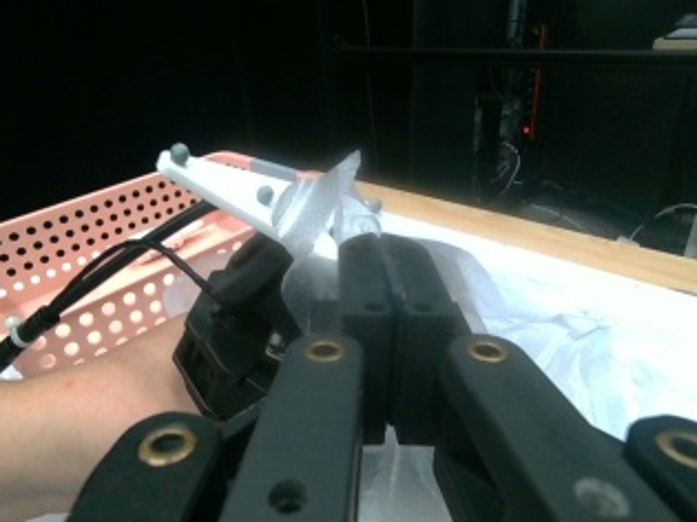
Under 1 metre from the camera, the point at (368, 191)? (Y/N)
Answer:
Y
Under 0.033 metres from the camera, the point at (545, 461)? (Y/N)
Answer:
N
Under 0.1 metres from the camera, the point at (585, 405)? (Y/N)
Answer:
N
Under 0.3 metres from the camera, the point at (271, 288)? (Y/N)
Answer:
Y
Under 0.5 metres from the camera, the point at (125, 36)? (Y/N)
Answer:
N
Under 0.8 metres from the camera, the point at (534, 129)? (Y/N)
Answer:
N
